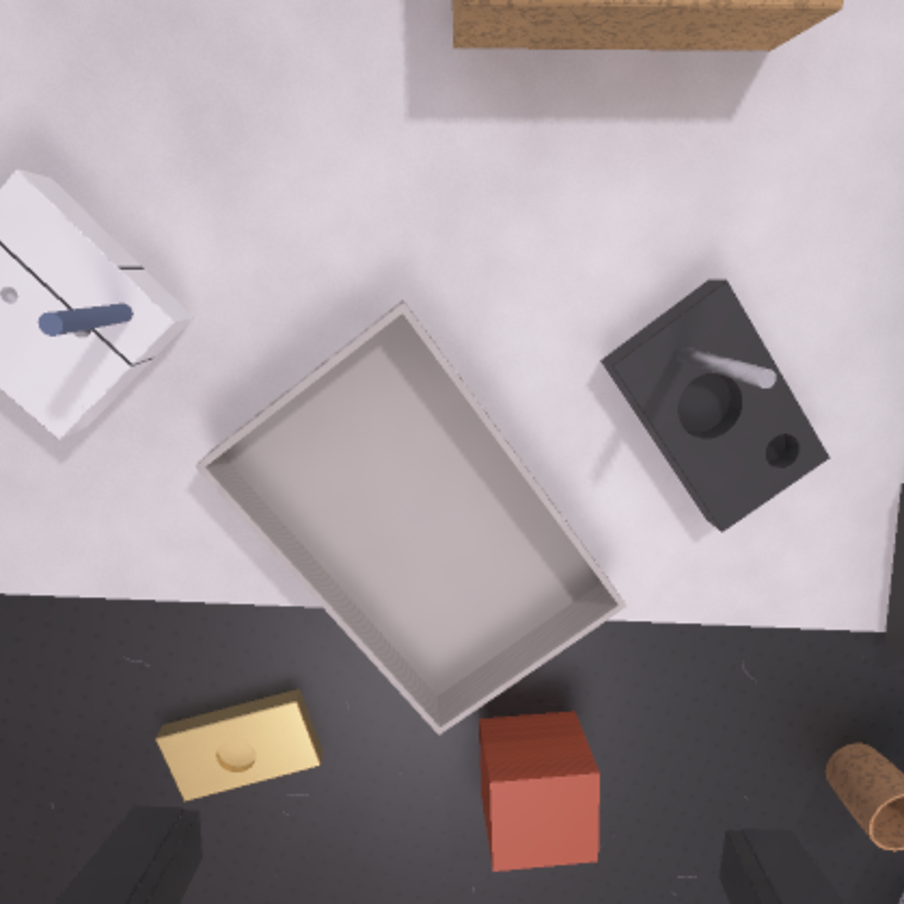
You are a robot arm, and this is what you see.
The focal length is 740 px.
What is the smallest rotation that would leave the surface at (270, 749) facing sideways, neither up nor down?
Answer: 90 degrees
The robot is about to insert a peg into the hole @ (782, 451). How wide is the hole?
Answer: 0.5 inches
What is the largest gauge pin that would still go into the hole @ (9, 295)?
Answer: 0.2 inches
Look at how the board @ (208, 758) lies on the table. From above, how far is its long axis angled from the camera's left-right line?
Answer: 14 degrees
